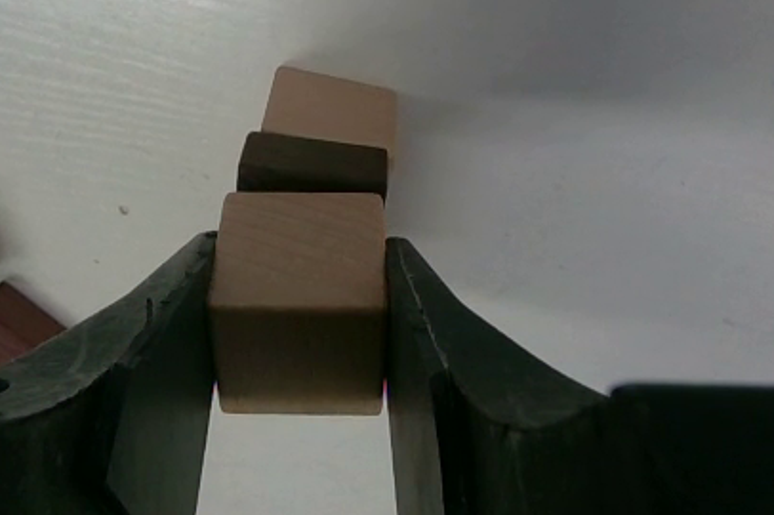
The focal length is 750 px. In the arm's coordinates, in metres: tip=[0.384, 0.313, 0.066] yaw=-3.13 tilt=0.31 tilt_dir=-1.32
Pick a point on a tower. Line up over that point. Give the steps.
Tower: pixel (315, 149)
Going straight down, the gripper lands at: (302, 252)
Gap right in the picture ≈ 0.001 m
Gap up in the picture ≈ 0.015 m
Picture right, in the arm's axes = (cos(yaw), sin(yaw)) = (cos(-3.13), sin(-3.13)) = (-1.000, -0.012)
Picture up, in the arm's axes = (-sin(yaw), cos(yaw)) = (0.012, -1.000)
Move = gap right * picture right + gap up * picture up = 0.001 * (-1.000, -0.012) + 0.015 * (0.012, -1.000) = (-0.001, -0.015) m
New position = tip + move = (0.384, 0.313) + (-0.001, -0.015) = (0.383, 0.298) m
Distance to move = sqrt((-0.001)^2 + (-0.015)^2) = 0.015 m
Lined up before the move (within 0.02 m)? 0.015 < 0.02, so yes
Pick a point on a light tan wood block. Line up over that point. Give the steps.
Light tan wood block: pixel (300, 329)
Going straight down, the gripper lands at: (302, 252)
Gap right in the picture ≈ 0.003 m
Gap up in the picture ≈ 0.006 m (measured parallel to the ground, though from here the point appears below the landing spot)
Picture right, in the arm's axes = (cos(yaw), sin(yaw)) = (cos(-3.13), sin(-3.13)) = (-1.000, -0.012)
Picture up, in the arm's axes = (-sin(yaw), cos(yaw)) = (0.012, -1.000)
Move = gap right * picture right + gap up * picture up = 0.003 * (-1.000, -0.012) + 0.006 * (0.012, -1.000) = (-0.003, -0.006) m
New position = tip + move = (0.384, 0.313) + (-0.003, -0.006) = (0.381, 0.307) m
Distance to move = sqrt((-0.003)^2 + (-0.006)^2) = 0.007 m
Lined up before the move (within 0.02 m)? 0.007 < 0.02, so yes
